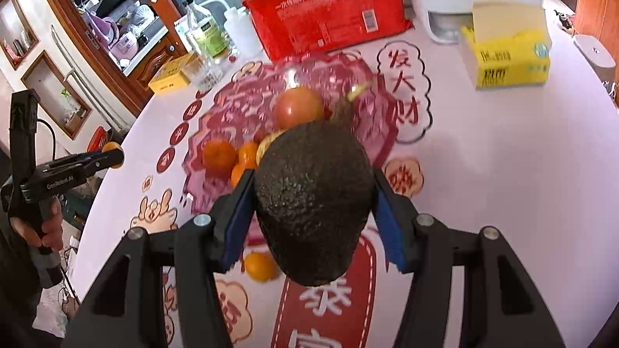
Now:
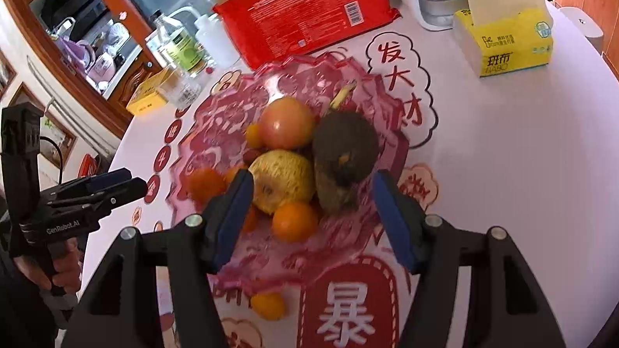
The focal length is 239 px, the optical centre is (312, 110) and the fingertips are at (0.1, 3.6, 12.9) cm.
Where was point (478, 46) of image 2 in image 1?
[476, 59]
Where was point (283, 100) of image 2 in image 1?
[297, 90]
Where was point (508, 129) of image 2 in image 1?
[497, 137]
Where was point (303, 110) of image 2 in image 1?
[314, 100]
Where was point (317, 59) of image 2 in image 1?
[331, 58]
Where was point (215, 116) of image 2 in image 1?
[234, 99]
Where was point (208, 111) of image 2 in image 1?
[228, 95]
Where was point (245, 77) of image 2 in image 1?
[265, 67]
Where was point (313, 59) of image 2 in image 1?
[328, 58]
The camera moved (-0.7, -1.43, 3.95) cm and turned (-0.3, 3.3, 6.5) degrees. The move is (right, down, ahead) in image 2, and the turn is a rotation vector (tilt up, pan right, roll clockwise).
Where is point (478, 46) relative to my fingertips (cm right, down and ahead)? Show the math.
Same point in image 1: (476, 59)
Lens distortion: too large to triangulate
Estimated depth ≈ 23.2 cm
Right of the camera ≈ 20.2 cm
Down from the camera ≈ -7.9 cm
Offset = (right, down, depth) − fingertips = (20.2, -7.9, 23.2) − (0.1, 3.6, 12.9) = (20.1, -11.5, 10.3) cm
Between the fingers? no
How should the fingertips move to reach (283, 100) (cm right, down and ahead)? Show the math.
Same point in image 1: (297, 90)
Lens distortion: small
With the camera's turn undone = (297, 90) rotated by (0.3, -3.3, -6.5) degrees = (281, 91)
Parallax in y = 91 − 100 = -9 px, too small to triangulate
Estimated depth ≈ 25.9 cm
Right of the camera = (x − centre x) × depth / focal length = (283 − 312) × 25.9 / 239 = -3.1 cm
Down from the camera = (y − centre y) × depth / focal length = (100 − 110) × 25.9 / 239 = -1.1 cm
Offset = (right, down, depth) − fingertips = (-3.1, -1.1, 25.9) − (0.1, 3.6, 12.9) = (-3.2, -4.7, 13.0) cm
Between the fingers? no
